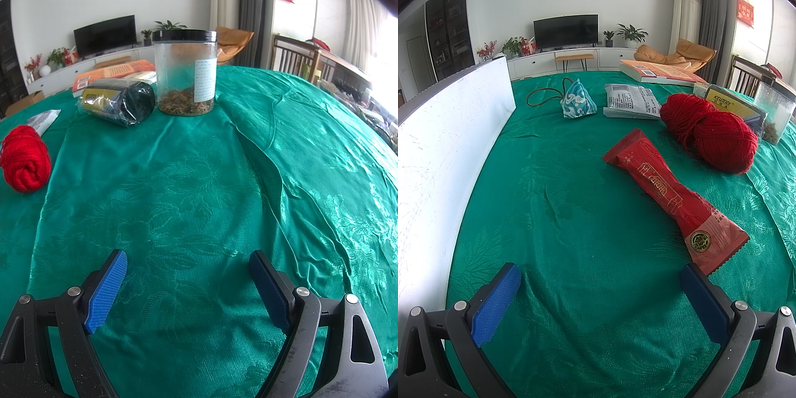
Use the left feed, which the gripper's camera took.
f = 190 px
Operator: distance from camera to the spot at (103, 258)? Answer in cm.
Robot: 11.3 centimeters
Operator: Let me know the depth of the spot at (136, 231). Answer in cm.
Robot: 12.9 centimeters
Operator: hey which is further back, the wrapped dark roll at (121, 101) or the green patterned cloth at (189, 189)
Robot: the wrapped dark roll
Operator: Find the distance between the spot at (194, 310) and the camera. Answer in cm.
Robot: 9.7 centimeters
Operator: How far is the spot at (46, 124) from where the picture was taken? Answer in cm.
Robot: 23.1 centimeters
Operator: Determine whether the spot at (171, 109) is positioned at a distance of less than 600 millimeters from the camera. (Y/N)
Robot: Y
